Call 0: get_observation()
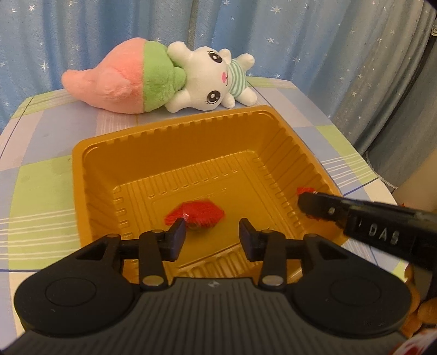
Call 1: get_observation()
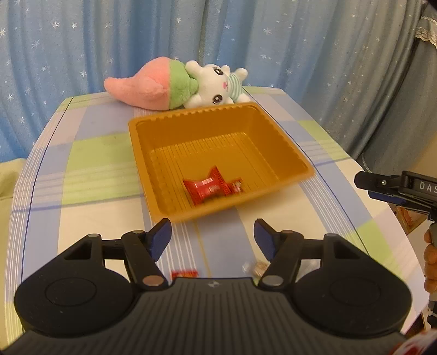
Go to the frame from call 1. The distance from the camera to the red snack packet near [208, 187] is 31.5 centimetres.
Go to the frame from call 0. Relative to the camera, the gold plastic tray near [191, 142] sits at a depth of 25.6 centimetres.
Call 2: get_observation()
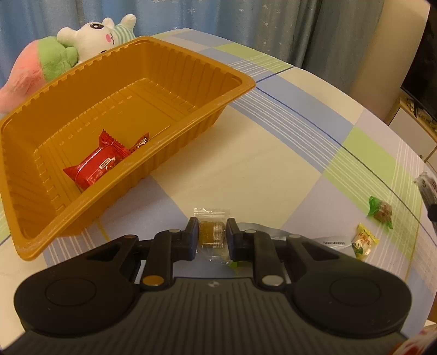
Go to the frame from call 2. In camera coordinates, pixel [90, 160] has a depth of 16.9 centimetres.
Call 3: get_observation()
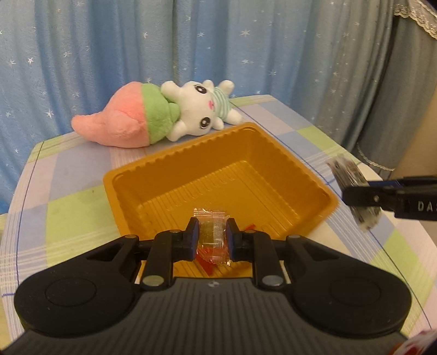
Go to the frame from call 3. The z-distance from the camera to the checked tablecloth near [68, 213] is 28.8 centimetres.
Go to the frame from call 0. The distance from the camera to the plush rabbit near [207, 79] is 32.3 centimetres.
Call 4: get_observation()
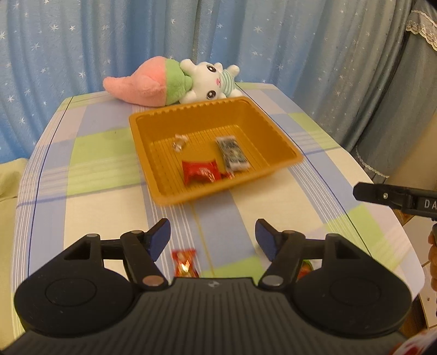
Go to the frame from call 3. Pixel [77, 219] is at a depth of 28.1 centimetres.
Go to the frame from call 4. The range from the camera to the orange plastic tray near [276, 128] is 39.7 centimetres.
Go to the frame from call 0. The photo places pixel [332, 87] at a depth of 69.5 centimetres.
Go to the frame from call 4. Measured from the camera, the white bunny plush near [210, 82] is 50.3 centimetres away.
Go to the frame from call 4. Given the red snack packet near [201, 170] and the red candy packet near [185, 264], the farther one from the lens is the red snack packet.
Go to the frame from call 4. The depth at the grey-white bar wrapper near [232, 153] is 39.1 centimetres.
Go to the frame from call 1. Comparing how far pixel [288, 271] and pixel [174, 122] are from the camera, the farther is pixel [174, 122].
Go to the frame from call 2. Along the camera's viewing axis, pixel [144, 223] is 17.2 centimetres out.
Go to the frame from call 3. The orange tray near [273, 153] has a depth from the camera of 33.4 centimetres.
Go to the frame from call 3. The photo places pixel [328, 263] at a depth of 6.3 centimetres.
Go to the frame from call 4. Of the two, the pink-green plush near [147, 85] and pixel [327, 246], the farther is the pink-green plush near [147, 85].
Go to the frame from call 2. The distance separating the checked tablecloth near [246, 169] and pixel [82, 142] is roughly 20.3 centimetres.
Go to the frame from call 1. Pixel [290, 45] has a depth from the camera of 70.5 centimetres.
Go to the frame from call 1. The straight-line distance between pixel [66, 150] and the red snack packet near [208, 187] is 33.1 centimetres.
